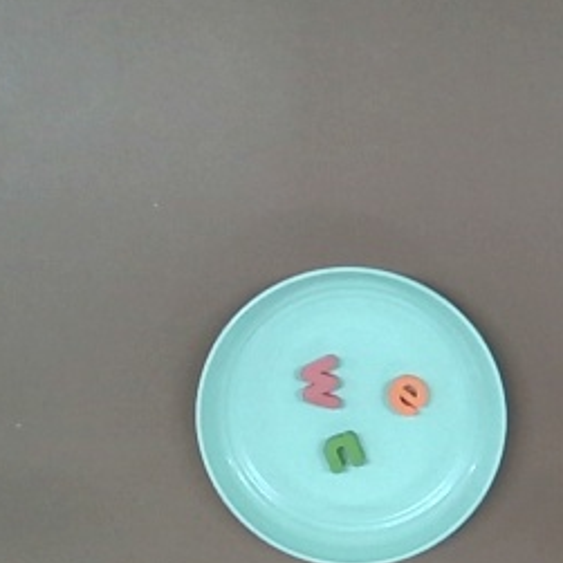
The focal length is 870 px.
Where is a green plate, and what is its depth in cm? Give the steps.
Pixel: (256, 481)
Endpoints: (196, 418), (508, 418)
Span in the image = 508 - 196 = 312 px
Physical span ≈ 20.1 cm
Distance = focal length · physical span / span in the image = 870 · 20.1 / 312 = 56.0 cm
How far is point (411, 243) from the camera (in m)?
0.56
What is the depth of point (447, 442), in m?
0.58
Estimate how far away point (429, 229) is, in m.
0.56
